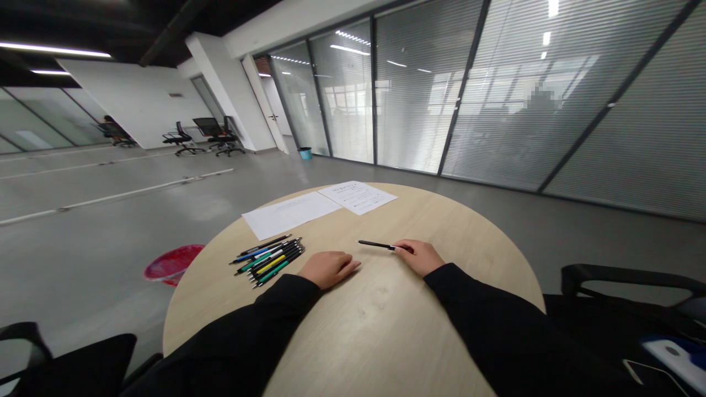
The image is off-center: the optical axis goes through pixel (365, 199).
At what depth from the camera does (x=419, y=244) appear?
15.52 inches

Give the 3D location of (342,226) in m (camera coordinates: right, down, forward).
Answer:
(-0.073, 0.116, 0.572)

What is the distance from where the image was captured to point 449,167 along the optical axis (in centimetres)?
255.3

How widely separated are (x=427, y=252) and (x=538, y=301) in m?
0.232

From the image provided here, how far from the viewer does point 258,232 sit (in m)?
0.543

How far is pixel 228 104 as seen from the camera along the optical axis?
415.9 cm

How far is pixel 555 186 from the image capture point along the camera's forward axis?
1.939m

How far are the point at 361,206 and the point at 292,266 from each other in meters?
0.345

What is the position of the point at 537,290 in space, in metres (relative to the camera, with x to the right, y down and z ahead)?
(0.350, 0.248, 0.359)

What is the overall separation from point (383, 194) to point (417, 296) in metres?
0.500

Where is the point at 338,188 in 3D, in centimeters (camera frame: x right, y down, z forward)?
(-12.8, -6.5, 82.1)

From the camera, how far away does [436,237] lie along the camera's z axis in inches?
19.81

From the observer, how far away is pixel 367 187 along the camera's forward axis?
836 millimetres

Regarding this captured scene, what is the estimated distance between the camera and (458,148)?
2.744 m

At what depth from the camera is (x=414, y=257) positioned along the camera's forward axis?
37.7cm
